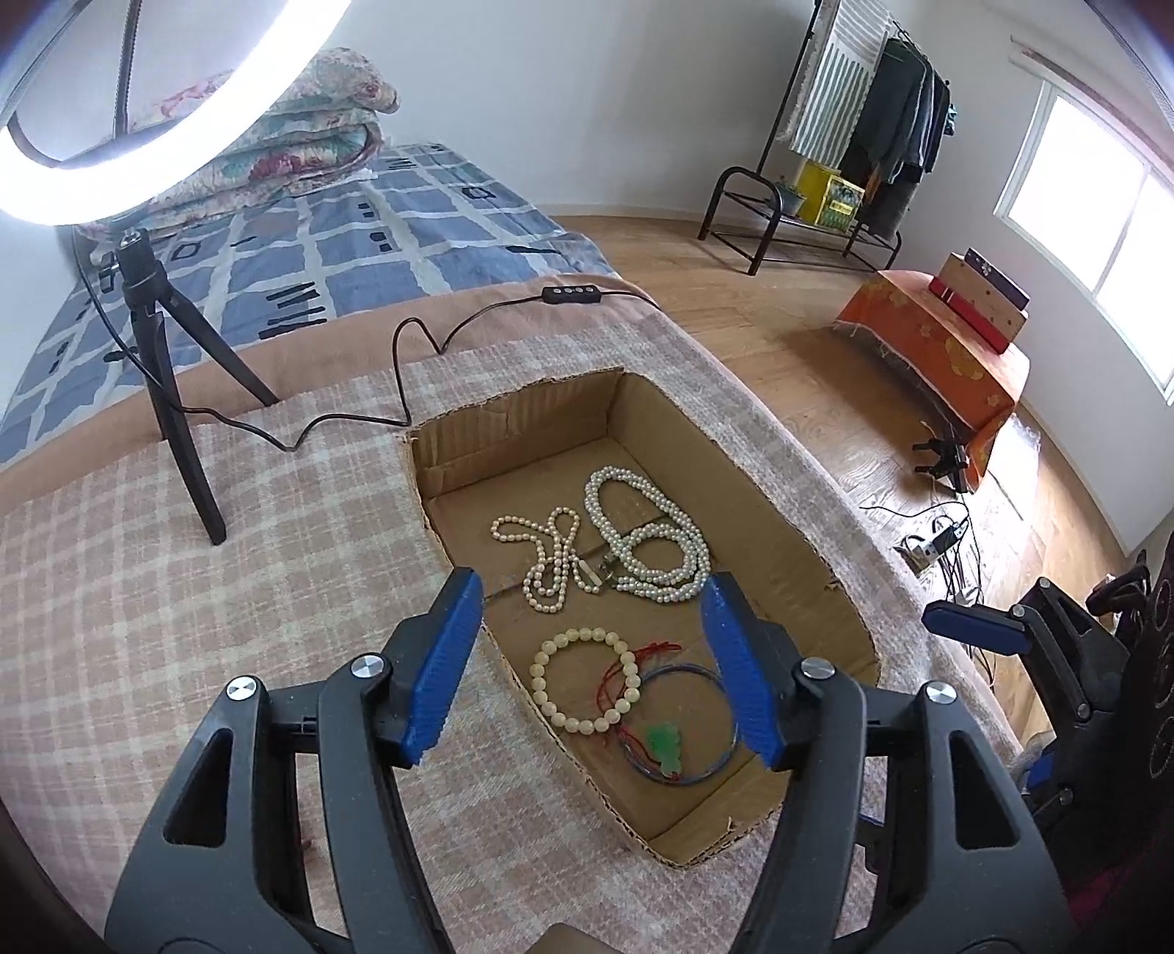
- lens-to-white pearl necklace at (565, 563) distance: 263 mm
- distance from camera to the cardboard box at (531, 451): 310 mm
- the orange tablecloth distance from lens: 1244 mm
